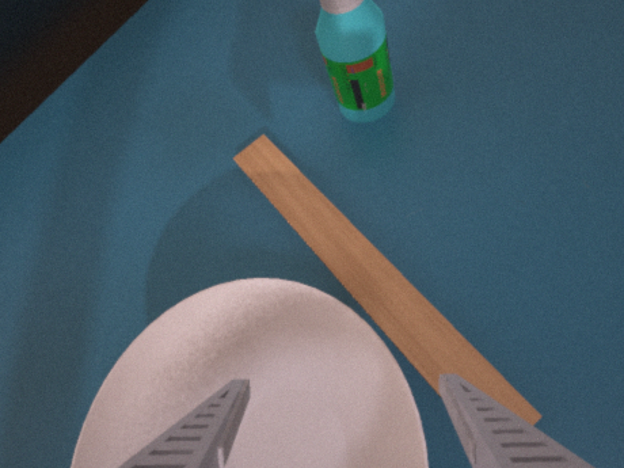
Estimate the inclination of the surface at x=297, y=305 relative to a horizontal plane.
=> approximately 69 deg
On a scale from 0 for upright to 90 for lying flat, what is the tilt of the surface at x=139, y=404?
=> approximately 19 deg
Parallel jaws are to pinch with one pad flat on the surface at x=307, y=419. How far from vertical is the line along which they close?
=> approximately 0 deg
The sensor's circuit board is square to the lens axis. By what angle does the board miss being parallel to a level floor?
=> approximately 30 deg
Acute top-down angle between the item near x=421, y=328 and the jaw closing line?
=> approximately 53 deg
